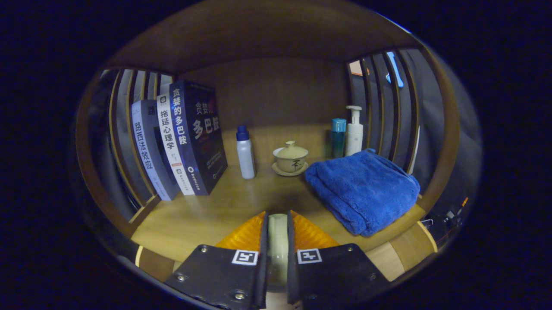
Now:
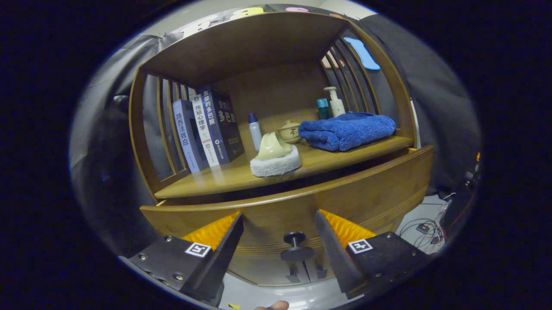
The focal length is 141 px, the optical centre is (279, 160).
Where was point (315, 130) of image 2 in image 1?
[337, 193]
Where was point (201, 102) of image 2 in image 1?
[168, 106]
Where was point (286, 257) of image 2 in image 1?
out of view
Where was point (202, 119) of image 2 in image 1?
[170, 133]
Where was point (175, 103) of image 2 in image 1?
[134, 105]
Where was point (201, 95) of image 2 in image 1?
[169, 95]
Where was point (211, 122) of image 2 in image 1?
[182, 141]
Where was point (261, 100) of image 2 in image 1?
[258, 101]
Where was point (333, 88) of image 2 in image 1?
[357, 109]
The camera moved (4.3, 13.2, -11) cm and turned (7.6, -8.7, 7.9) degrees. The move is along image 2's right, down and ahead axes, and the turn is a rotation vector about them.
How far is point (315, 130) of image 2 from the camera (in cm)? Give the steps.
Match in image 1: (337, 193)
Lens distortion: too large to triangulate
Estimated depth: about 27.1 cm
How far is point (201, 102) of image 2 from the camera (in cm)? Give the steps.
Match in image 1: (168, 106)
Lens distortion: too large to triangulate
Estimated depth: about 33.1 cm
